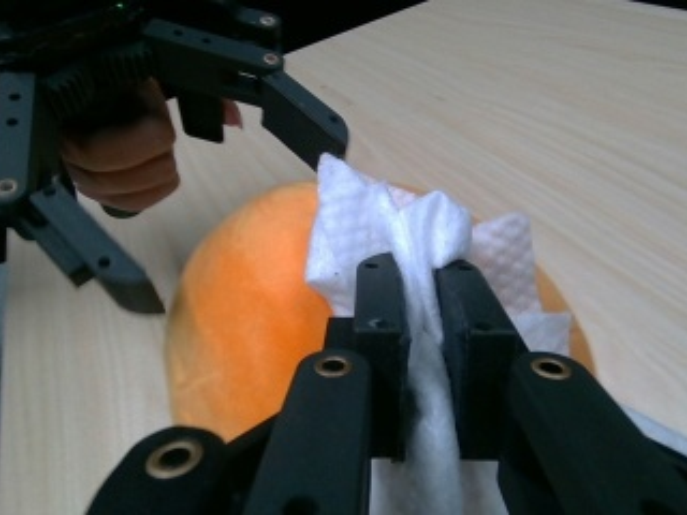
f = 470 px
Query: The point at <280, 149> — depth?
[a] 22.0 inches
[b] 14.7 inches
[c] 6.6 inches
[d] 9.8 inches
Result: [b] 14.7 inches
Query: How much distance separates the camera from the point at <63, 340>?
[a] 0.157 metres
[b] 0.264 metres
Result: [b] 0.264 metres
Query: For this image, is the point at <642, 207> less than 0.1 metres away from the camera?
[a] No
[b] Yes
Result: [a] No
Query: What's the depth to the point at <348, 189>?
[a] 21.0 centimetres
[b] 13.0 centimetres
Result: [b] 13.0 centimetres
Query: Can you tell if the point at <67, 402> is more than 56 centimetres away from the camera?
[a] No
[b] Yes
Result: [a] No
